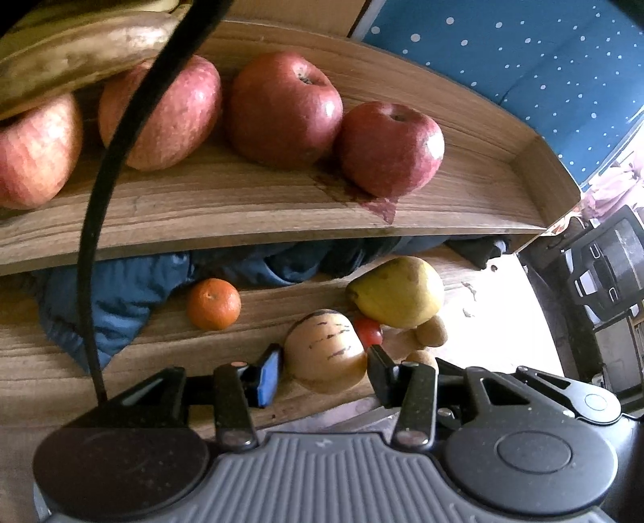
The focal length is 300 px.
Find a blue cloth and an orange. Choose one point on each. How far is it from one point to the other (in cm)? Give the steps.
Blue cloth: pixel (524, 71), depth ≈ 19.9 cm
Orange: pixel (213, 300), depth ≈ 16.4 cm
Difference in the image plane ≈ 35.4 cm
Depth difference = 19.9 - 16.4 = 3.5 cm
Straight-line distance = sqrt(difference in the image plane^2 + depth difference^2) = sqrt(35.4^2 + 3.5^2) = 35.6 cm
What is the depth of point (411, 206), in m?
0.201
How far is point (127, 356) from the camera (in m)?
0.149
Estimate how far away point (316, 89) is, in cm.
13.2
